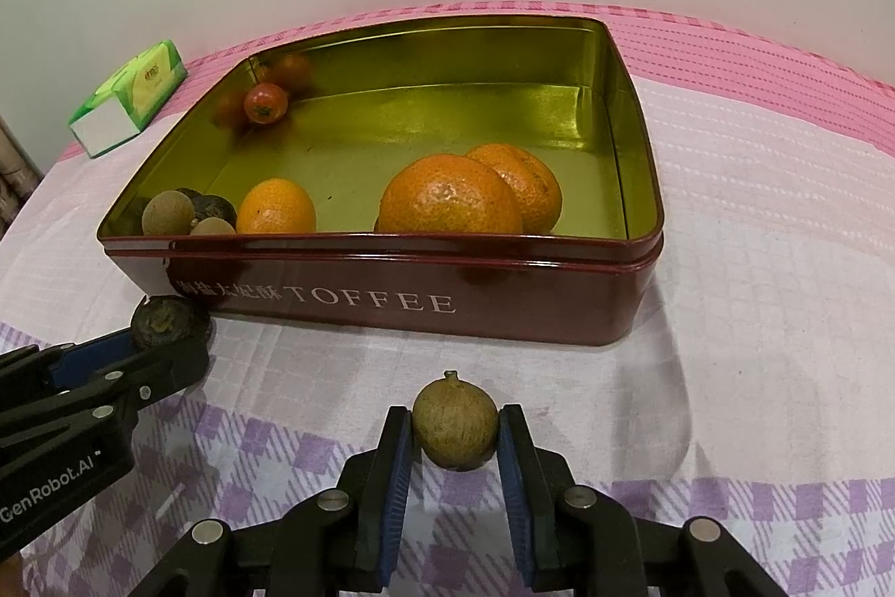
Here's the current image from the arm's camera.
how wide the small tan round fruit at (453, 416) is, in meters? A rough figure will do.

About 0.02m across.

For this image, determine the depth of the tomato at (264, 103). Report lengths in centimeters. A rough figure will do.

About 23cm from the camera.

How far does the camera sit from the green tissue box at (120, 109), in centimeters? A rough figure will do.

About 29cm.

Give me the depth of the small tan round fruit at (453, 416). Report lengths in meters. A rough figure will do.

The small tan round fruit at (453, 416) sits about 0.11m away.

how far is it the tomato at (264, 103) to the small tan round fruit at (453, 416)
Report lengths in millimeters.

Somewhere around 242mm.

